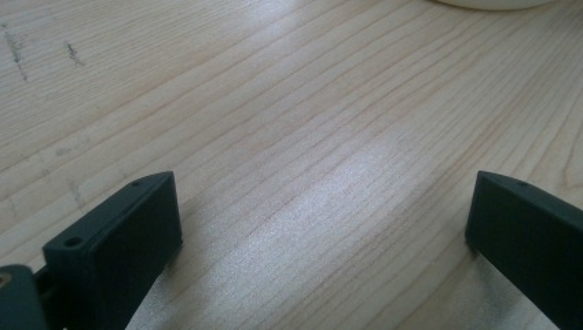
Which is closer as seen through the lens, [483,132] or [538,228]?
[538,228]

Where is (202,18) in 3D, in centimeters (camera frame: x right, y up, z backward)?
(-4.4, 7.3, -14.8)

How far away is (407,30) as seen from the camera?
0.480 ft

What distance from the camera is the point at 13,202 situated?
105mm

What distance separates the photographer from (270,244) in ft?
0.329

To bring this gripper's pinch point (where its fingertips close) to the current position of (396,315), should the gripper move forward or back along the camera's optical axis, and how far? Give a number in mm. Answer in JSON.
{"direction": "back", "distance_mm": 22}

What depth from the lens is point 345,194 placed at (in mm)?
109

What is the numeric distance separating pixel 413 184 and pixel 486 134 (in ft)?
0.134

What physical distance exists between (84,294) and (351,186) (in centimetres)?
8.3

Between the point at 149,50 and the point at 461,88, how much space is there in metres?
0.143

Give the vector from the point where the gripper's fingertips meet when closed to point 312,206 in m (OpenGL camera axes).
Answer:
(-0.002, -0.007, 0.007)

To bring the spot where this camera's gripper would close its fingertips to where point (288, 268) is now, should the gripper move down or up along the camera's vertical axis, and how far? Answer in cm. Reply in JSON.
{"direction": "down", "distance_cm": 2.6}

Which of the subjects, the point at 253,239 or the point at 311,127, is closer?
the point at 253,239

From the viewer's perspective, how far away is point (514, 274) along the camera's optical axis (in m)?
0.073

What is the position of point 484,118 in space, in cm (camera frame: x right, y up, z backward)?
(8.1, 1.9, -12.4)

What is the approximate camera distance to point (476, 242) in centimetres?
9.3

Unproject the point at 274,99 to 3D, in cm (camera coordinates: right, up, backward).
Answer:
(-0.7, 2.8, -12.7)

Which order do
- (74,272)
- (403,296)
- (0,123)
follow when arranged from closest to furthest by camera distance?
(74,272) → (403,296) → (0,123)

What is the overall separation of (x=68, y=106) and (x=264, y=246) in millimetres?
102

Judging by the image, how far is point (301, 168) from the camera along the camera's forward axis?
11.3 cm

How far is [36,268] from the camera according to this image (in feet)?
0.312

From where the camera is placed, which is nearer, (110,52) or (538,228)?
(538,228)

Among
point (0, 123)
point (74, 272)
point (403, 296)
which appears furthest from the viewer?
point (0, 123)

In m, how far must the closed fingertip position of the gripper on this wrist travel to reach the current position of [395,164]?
0.031

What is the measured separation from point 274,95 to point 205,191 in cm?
5.0

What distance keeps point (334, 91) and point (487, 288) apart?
0.091 metres

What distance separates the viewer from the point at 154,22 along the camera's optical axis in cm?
14.6
